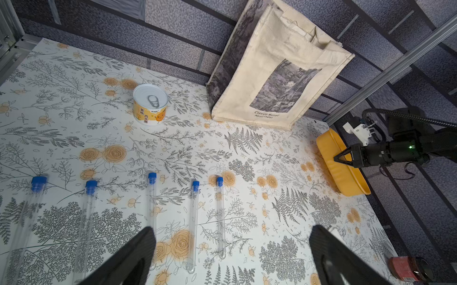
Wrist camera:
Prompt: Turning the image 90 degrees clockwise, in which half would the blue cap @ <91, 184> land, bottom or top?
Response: top

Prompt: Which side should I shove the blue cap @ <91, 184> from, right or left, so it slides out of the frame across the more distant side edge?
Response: left

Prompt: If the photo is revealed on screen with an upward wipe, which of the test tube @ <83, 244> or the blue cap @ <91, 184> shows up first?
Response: the test tube

